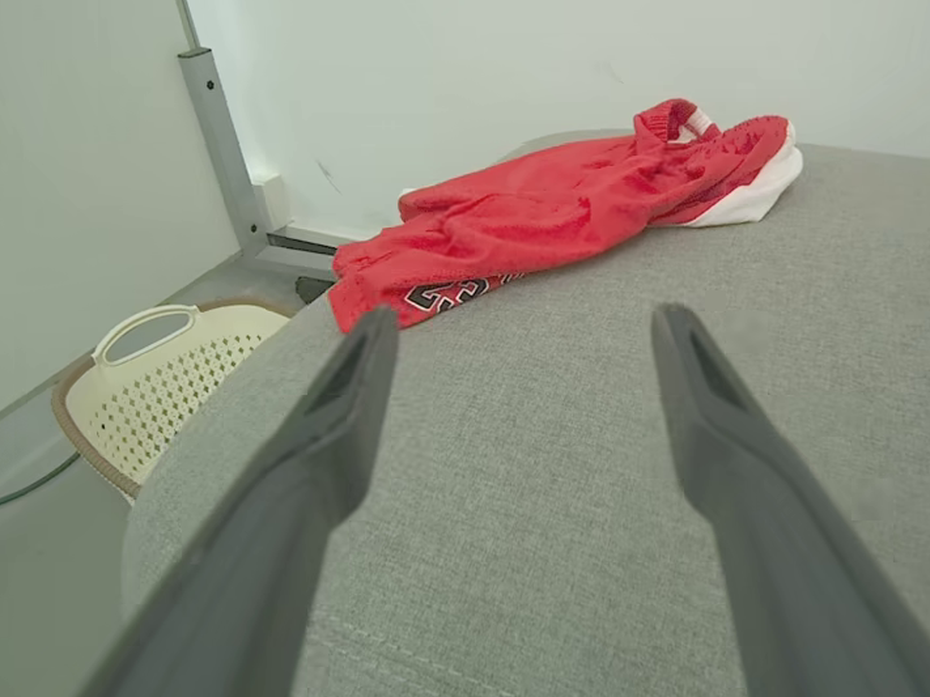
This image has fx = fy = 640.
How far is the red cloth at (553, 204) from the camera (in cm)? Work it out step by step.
Actual size ≈ 29.9 cm
Opposite edges: (333, 288), (783, 118)
Size in the image = sqrt((783 - 333)^2 + (288 - 118)^2) = 481 px
Depth = focal length * actual size / size in the image = 640 * 29.9 / 481 = 39.8 cm
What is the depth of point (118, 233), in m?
0.804
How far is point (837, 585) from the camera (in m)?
0.062
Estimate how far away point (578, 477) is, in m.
0.253
